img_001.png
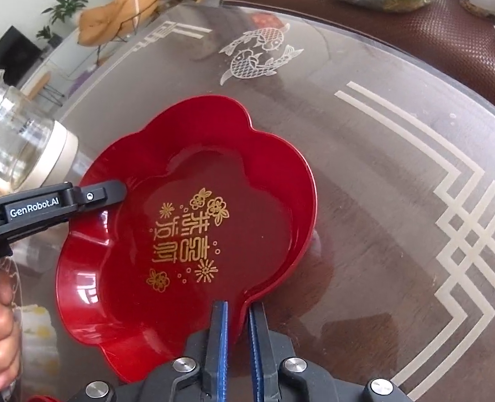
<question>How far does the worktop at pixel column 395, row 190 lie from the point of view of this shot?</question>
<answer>It's about 6.0 in away.</answer>
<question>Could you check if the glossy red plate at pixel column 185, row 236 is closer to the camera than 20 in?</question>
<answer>yep</answer>
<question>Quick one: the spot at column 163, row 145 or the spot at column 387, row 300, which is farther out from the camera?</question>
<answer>The spot at column 163, row 145, it's more distant.</answer>
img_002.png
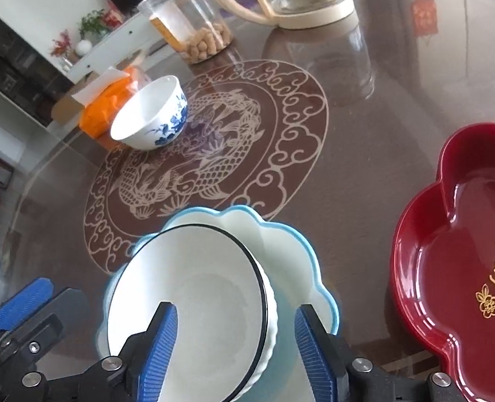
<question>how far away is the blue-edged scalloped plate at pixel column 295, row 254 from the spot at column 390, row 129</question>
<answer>Roughly 6.2 in in a straight line.</answer>
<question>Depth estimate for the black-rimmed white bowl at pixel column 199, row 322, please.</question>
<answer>About 6.2 in from the camera.</answer>
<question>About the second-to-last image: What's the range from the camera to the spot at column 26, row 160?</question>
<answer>It's 12.7 in away.</answer>
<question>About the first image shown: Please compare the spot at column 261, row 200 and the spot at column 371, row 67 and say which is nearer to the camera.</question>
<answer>Looks like the spot at column 261, row 200.</answer>
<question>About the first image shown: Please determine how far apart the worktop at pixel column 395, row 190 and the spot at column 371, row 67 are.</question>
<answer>Roughly 4.7 in in a straight line.</answer>
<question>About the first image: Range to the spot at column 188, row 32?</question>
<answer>It's 14.7 in away.</answer>
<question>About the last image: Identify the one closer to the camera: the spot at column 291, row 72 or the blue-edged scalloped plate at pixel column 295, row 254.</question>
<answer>The nearer one is the blue-edged scalloped plate at pixel column 295, row 254.</answer>
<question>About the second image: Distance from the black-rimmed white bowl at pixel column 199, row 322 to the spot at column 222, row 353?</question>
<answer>Approximately 1.0 in.</answer>
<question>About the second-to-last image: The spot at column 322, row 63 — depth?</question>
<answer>About 8.9 in.</answer>
